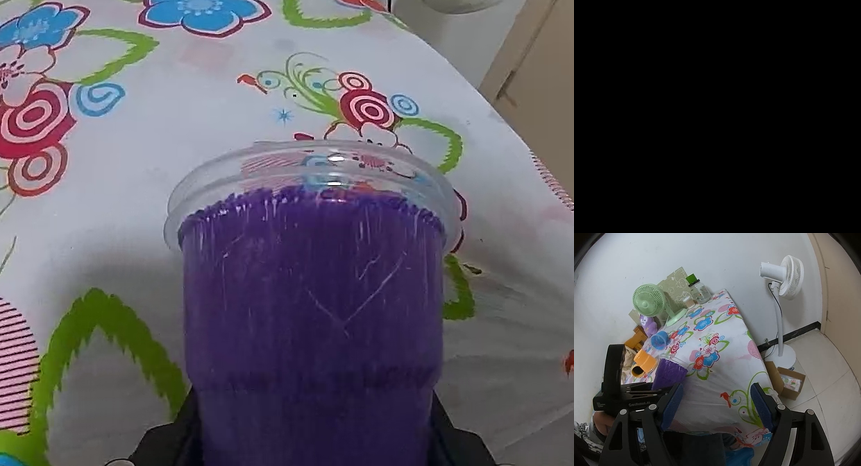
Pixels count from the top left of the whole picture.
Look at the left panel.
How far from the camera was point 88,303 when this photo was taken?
0.136 meters

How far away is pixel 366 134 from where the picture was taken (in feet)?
0.636

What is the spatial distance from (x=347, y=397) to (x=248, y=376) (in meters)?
0.019

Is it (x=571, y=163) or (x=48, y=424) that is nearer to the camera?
(x=48, y=424)

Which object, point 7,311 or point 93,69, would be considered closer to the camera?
point 7,311

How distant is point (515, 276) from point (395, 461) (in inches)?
4.66

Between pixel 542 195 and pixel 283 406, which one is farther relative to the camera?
pixel 542 195

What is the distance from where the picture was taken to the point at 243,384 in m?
0.078

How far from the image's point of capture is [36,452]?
0.106m

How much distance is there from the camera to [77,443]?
110 mm

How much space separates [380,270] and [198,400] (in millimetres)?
50

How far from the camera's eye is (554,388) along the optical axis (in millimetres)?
137

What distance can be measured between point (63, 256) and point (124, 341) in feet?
0.141

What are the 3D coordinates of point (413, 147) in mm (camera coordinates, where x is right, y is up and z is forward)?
(60, 41, 194)

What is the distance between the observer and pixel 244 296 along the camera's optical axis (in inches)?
3.18

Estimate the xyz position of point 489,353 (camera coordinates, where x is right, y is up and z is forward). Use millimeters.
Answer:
(76, -44, 142)

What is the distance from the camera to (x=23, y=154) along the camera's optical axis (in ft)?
0.549
